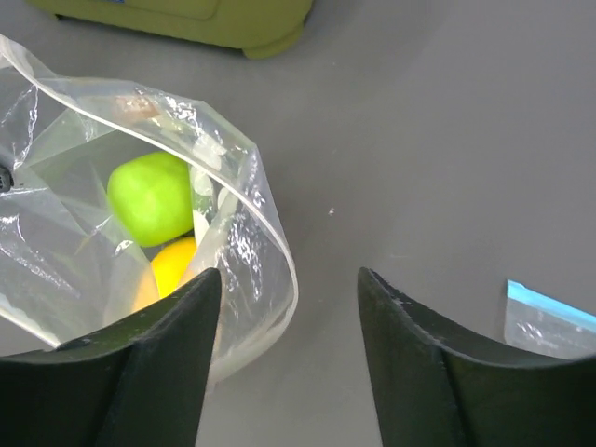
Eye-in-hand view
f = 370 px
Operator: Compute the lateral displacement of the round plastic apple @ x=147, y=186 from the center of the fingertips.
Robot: Left 4.3 inches.
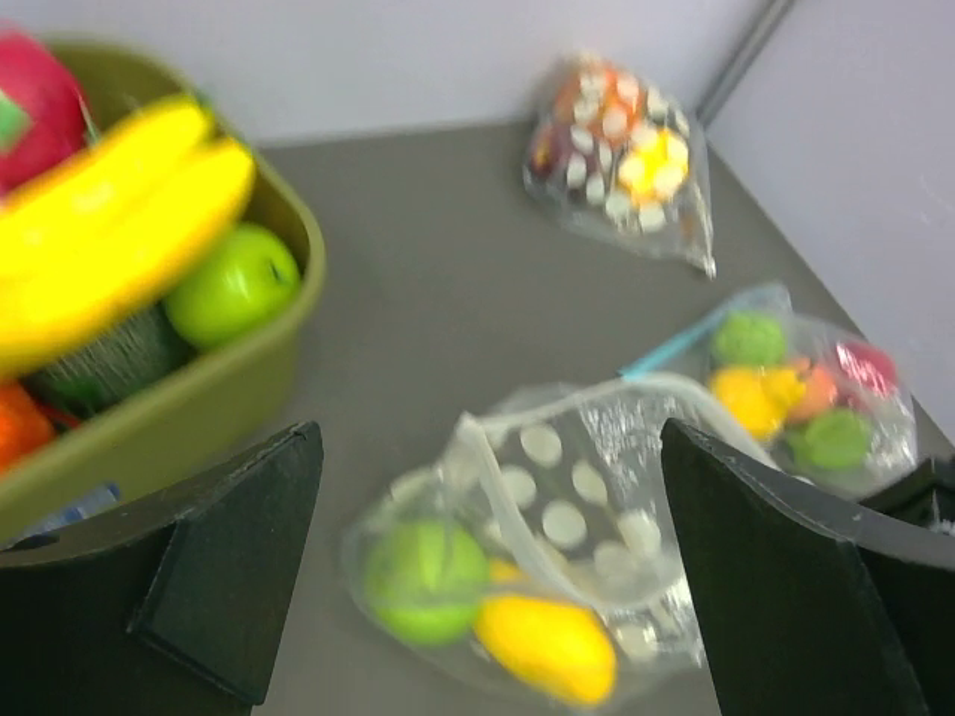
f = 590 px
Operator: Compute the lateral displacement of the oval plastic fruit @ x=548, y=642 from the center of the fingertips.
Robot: Right 1.6 inches.
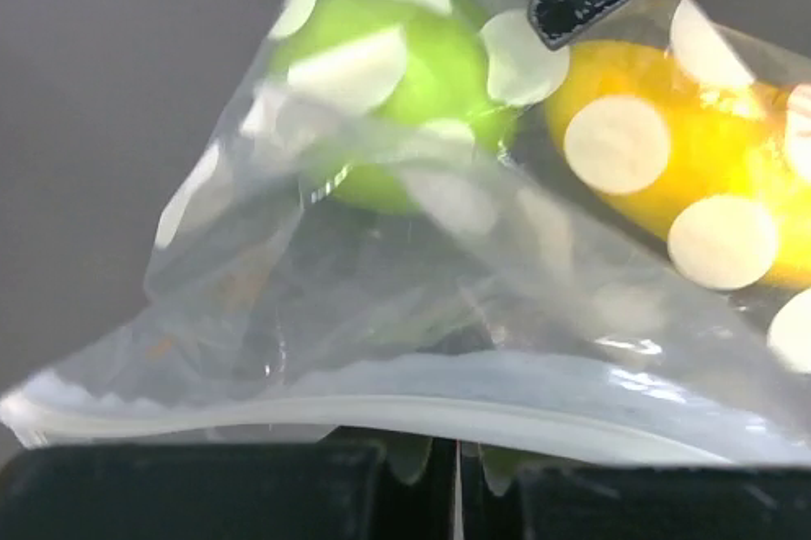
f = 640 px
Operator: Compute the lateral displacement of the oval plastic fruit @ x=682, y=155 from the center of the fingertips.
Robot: Right 2.5 inches.
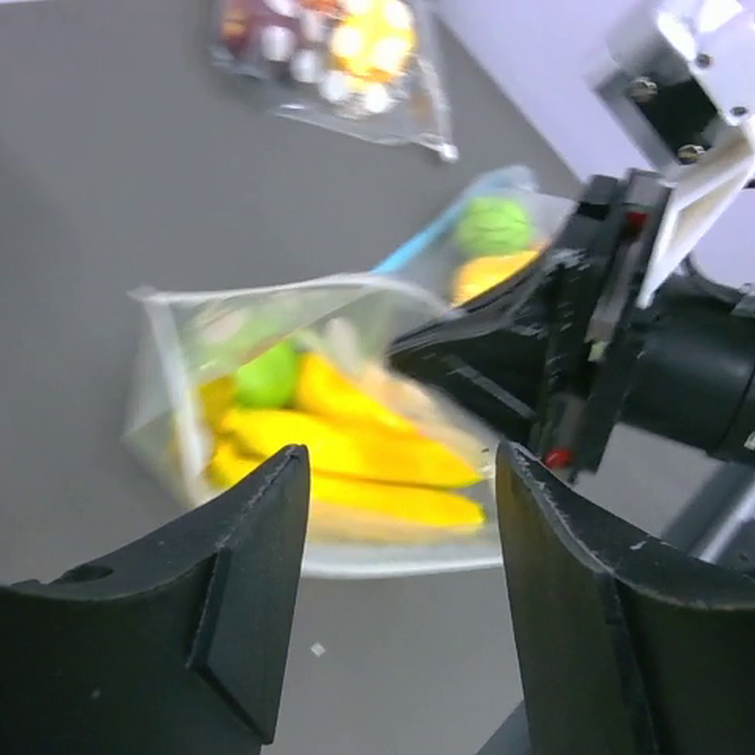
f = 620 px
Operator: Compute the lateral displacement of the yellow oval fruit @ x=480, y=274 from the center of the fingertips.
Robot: Right 2.6 inches.
